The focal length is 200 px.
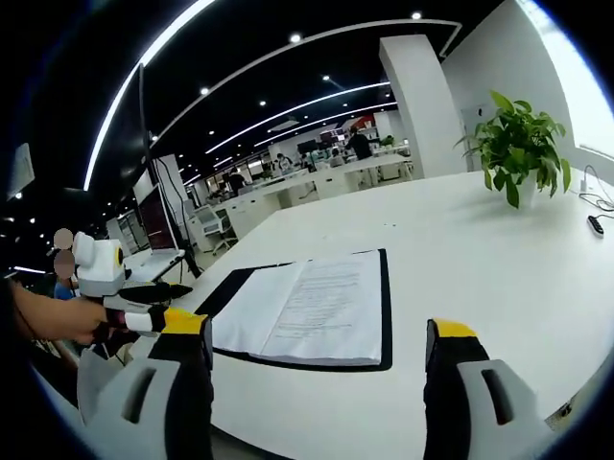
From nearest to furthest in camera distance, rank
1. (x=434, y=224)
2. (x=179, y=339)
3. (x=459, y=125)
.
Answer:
(x=179, y=339), (x=434, y=224), (x=459, y=125)

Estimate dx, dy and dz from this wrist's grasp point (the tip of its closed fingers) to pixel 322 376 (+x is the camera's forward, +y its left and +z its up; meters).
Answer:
(0.101, -0.006, -0.129)

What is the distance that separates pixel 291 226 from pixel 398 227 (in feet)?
1.589

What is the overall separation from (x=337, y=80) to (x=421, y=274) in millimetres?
4898

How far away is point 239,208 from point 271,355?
283.7 cm

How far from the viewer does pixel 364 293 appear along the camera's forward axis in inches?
13.49

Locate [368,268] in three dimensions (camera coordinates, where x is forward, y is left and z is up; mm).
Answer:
(412, -112, -71)

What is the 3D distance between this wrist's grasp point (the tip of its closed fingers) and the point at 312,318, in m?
0.215

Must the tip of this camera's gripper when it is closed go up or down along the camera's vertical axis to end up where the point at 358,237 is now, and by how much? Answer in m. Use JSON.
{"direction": "up", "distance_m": 0.056}

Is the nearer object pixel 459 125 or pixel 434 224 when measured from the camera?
pixel 434 224

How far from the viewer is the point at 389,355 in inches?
8.83

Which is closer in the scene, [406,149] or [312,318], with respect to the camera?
[312,318]

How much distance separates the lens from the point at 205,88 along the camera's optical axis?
86.04 inches

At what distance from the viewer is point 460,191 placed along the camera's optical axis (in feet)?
2.221

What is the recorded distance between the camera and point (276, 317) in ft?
1.166

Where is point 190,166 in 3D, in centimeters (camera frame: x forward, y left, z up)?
(497.0, 373.0, 205.9)

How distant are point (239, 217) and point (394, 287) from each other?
286.3cm

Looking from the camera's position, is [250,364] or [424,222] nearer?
[250,364]

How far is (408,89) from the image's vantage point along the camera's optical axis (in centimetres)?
193.8

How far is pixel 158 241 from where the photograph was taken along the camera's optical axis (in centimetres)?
62.1

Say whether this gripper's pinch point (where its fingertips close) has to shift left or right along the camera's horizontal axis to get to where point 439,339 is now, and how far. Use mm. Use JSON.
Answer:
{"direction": "right", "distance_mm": 74}

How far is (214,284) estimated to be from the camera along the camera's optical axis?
592mm

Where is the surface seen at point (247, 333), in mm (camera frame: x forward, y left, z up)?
(333, 126, -185)

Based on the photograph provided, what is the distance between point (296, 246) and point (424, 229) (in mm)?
401

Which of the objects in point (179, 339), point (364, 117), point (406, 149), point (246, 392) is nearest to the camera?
point (179, 339)

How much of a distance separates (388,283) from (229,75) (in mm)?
3314

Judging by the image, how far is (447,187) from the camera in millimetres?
769
